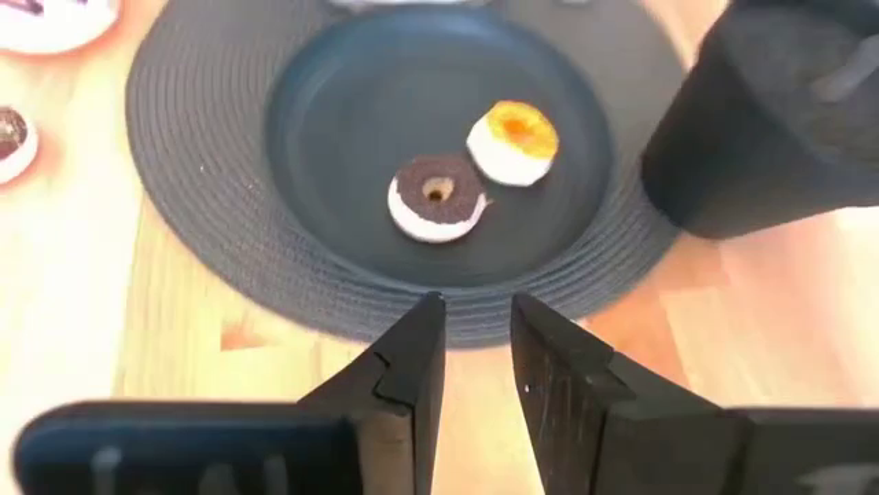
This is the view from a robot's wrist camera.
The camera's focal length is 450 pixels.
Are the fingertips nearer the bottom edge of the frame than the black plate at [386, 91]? yes
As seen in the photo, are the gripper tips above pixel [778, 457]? yes
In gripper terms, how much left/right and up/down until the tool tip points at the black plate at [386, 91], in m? 0.044 metres to the left and 0.050 metres up
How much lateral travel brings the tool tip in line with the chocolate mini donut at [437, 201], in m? 0.012 metres to the left
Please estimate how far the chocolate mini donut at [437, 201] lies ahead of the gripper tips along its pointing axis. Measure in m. 0.139 metres
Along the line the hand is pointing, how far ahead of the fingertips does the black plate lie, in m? 0.199 metres
